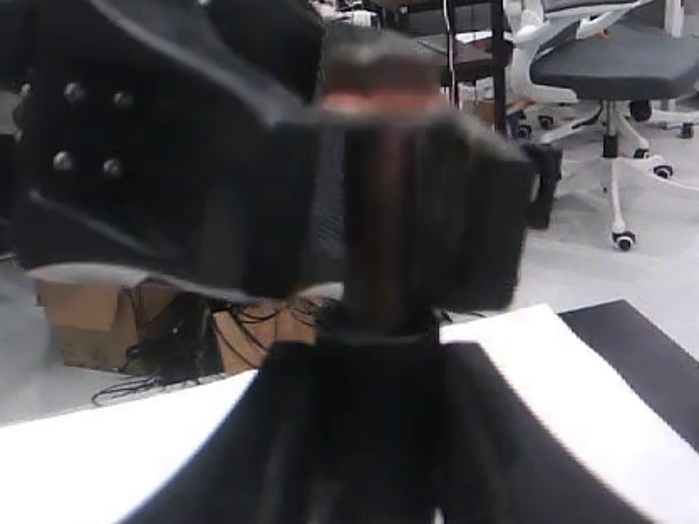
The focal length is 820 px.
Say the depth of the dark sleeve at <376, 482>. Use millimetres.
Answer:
109 mm
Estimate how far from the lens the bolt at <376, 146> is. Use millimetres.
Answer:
98 mm
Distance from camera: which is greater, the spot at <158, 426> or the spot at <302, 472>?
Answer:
the spot at <158, 426>
